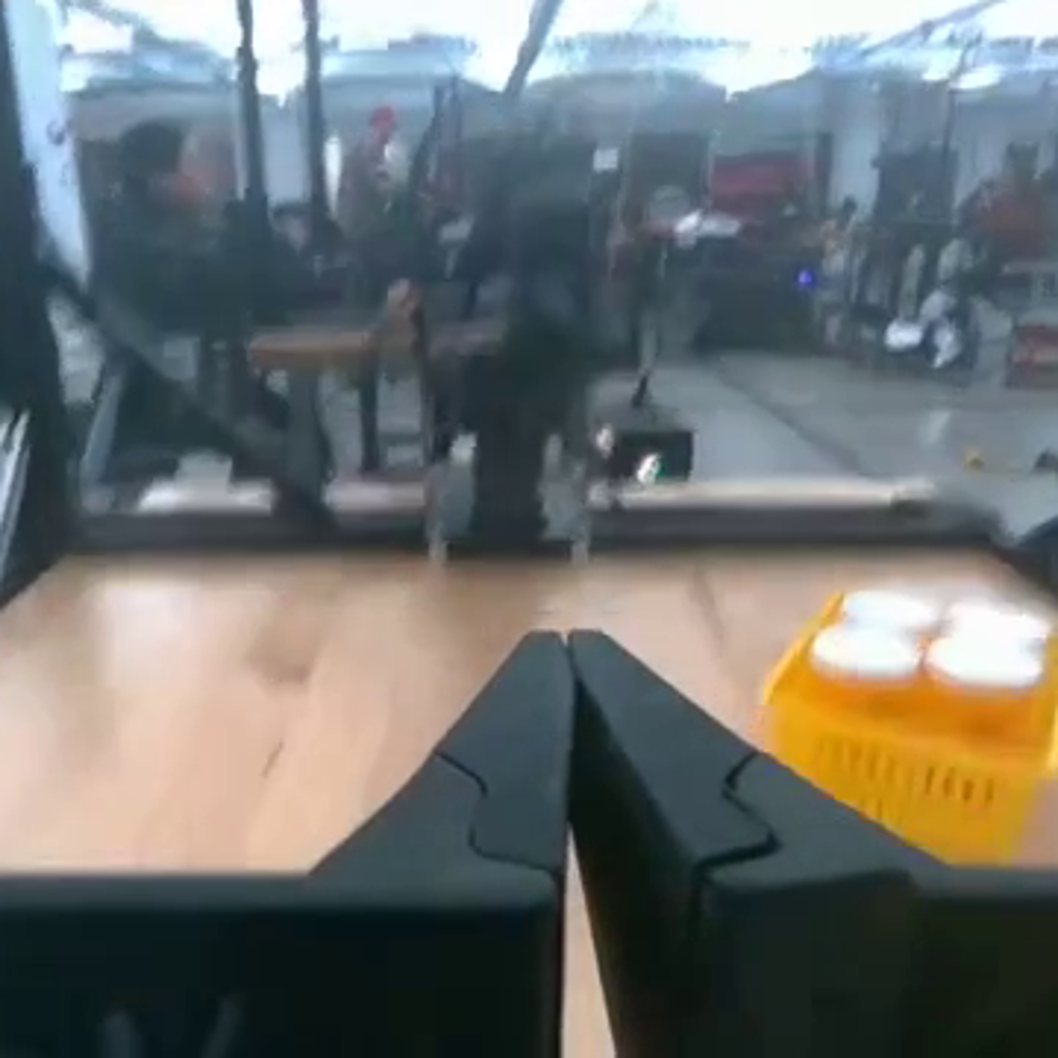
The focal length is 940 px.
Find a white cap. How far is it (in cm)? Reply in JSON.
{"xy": [856, 650], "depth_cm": 41.3}
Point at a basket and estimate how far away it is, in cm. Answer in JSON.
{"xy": [947, 792], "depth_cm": 36.3}
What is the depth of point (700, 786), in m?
0.07
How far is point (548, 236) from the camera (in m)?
0.55
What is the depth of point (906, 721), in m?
0.40
